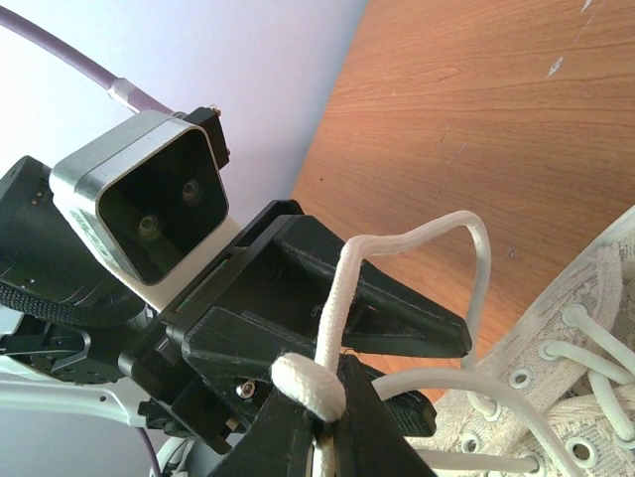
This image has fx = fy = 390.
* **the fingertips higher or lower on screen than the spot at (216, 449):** higher
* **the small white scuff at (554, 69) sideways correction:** right 145 mm
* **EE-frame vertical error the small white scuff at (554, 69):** up 62 mm
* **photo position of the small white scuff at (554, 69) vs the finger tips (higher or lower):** higher
